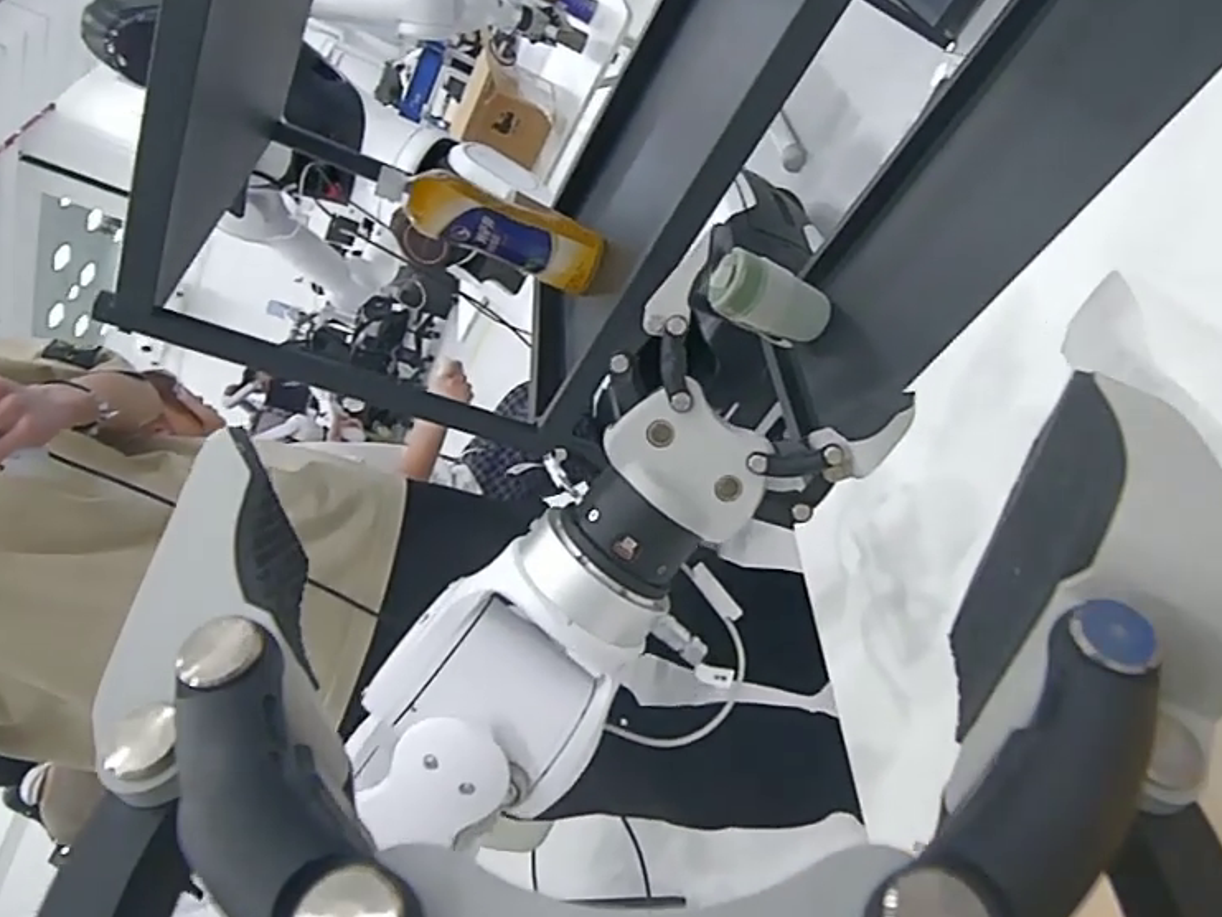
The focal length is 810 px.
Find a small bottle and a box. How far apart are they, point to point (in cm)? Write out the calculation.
Small bottle: at (444, 206), depth ≈ 68.9 cm
Box: at (495, 116), depth ≈ 160.8 cm
Difference across the image ≈ 39.2 cm
Depth difference = 160.8 − 68.9 = 91.9 cm
Straight-line distance = √(difference across the image² + depth difference²) = √(39.2² + 91.9²) = 99.9 cm
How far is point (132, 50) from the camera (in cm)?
127.5
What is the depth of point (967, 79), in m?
0.86
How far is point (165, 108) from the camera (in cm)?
48.3
